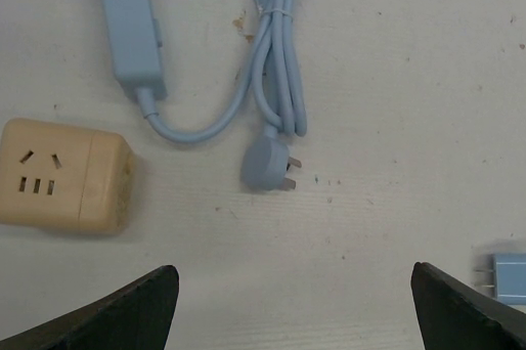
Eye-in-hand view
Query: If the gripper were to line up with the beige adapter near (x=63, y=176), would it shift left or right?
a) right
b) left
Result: b
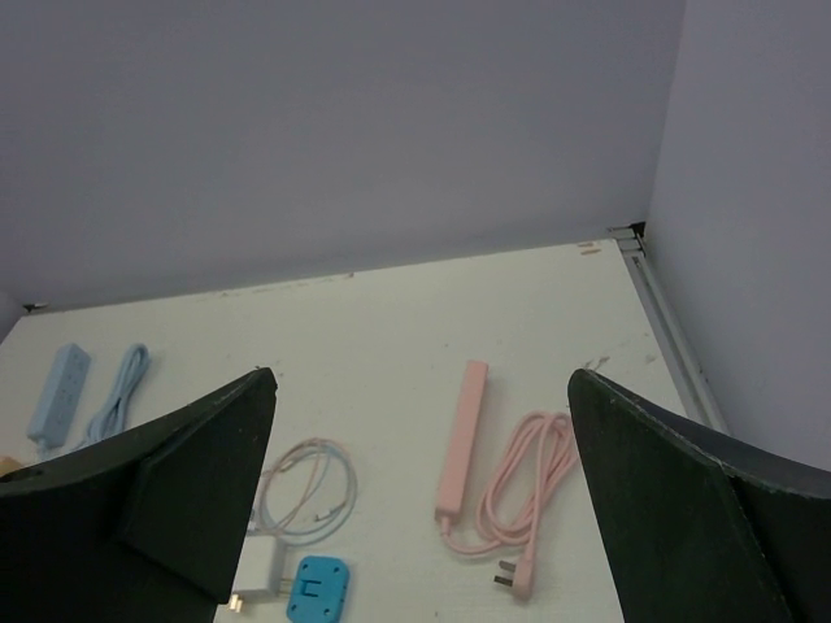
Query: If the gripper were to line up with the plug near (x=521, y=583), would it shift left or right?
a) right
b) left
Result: a
